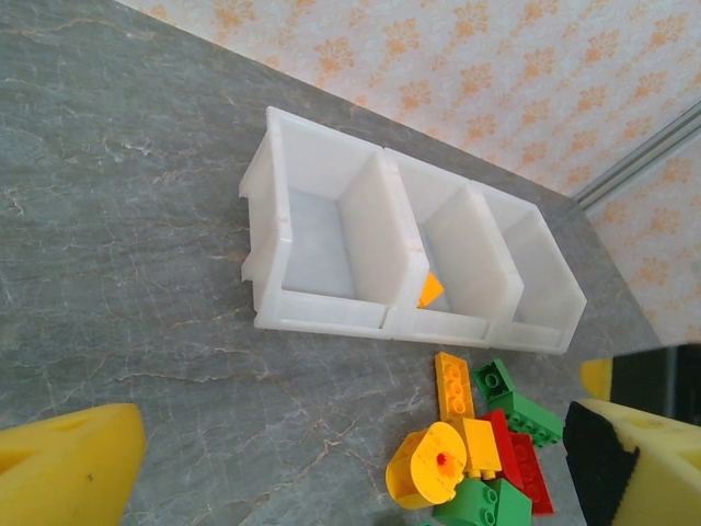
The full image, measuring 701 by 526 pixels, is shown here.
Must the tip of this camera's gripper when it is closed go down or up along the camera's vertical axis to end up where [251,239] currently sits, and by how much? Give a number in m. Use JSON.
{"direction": "up", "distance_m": 0.056}

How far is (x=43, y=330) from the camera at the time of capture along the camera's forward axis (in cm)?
25.4

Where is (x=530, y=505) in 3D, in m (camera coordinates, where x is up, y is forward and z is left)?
(-0.187, 0.330, -0.143)

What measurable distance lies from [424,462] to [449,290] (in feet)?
0.681

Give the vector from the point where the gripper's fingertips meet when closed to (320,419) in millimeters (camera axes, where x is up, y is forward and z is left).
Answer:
(-79, 221, 19)

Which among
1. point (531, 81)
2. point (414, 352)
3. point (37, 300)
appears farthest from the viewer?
point (531, 81)

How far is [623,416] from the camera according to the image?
8.0 centimetres

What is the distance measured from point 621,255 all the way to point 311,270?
28.65 inches

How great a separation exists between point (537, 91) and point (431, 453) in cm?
60.9

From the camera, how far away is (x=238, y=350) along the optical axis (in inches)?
12.27

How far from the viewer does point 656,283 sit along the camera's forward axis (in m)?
0.777

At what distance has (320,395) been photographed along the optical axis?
326mm

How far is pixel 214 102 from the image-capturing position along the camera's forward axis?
0.453m

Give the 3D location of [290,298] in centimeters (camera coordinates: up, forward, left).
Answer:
(-2.4, 30.4, 3.8)

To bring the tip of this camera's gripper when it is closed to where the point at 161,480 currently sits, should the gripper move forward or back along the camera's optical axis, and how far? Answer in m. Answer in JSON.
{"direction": "forward", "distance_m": 0.149}

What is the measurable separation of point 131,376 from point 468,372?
0.302 metres

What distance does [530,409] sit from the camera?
394 mm

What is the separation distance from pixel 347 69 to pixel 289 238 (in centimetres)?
40.2

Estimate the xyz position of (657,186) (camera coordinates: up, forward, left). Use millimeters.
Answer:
(146, 806, -591)

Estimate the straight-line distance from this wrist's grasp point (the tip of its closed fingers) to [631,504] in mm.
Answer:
52

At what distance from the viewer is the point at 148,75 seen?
424 millimetres

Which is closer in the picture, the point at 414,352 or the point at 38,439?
the point at 38,439

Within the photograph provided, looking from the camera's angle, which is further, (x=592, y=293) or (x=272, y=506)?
(x=592, y=293)

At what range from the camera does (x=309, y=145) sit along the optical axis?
1.278ft

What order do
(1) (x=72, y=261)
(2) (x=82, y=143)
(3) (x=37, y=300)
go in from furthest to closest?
(2) (x=82, y=143) → (1) (x=72, y=261) → (3) (x=37, y=300)

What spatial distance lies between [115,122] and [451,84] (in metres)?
0.479

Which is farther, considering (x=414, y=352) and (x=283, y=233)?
(x=414, y=352)
